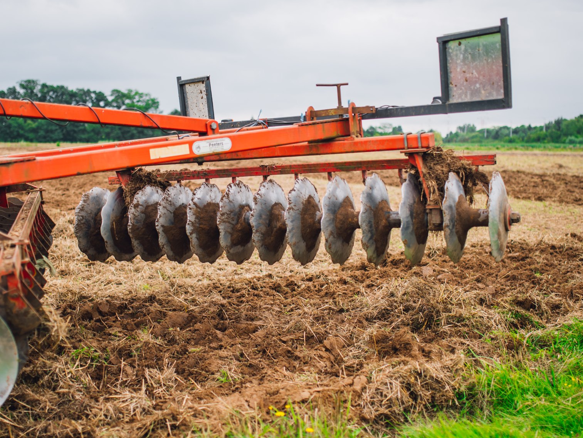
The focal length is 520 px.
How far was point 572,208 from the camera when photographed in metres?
10.1

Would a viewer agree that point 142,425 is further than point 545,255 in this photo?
No

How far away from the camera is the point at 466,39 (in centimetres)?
381

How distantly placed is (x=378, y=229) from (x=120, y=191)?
2317mm

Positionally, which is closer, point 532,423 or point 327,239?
point 532,423

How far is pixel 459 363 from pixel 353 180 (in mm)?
12603

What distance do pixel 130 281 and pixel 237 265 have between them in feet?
4.40

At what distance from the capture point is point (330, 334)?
3925mm

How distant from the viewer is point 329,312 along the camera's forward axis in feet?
14.5

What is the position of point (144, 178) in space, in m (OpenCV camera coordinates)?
(-1.33, -0.36, 4.58)

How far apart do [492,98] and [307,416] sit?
8.51 ft

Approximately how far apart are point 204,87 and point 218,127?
0.94 m

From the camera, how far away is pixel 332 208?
163 inches

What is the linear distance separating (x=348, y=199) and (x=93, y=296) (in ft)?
8.21

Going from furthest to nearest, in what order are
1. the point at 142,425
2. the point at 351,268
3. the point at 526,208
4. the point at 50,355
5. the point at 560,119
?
the point at 560,119, the point at 526,208, the point at 351,268, the point at 50,355, the point at 142,425

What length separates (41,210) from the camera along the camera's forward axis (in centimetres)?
458

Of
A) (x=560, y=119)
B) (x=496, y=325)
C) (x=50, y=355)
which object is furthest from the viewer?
(x=560, y=119)

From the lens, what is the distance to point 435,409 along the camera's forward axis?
3.03 metres

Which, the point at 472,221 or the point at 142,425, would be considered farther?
the point at 472,221

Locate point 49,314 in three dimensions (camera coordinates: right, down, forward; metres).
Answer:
(-1.26, 0.50, 2.60)

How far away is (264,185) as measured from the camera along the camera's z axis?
14.1 feet

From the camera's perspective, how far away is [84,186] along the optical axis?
461 inches

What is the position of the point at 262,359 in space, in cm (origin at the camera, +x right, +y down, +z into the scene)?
(-20, 97, 356)
